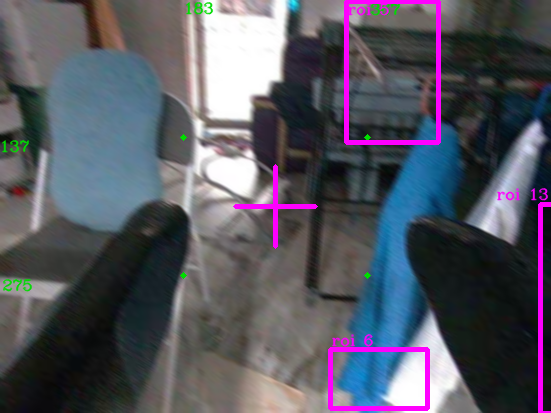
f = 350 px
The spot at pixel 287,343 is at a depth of 1.072 metres.
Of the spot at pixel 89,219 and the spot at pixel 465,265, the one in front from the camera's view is the spot at pixel 465,265.
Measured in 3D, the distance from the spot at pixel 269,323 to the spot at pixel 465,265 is 1.127 metres.
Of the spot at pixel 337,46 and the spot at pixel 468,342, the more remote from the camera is the spot at pixel 337,46.
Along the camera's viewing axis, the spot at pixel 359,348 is 0.659 metres out.
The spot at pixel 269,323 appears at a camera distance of 1.140 metres.
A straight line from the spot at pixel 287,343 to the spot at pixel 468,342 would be 1.071 metres long.
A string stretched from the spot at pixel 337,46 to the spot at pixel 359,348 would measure 0.957 metres.
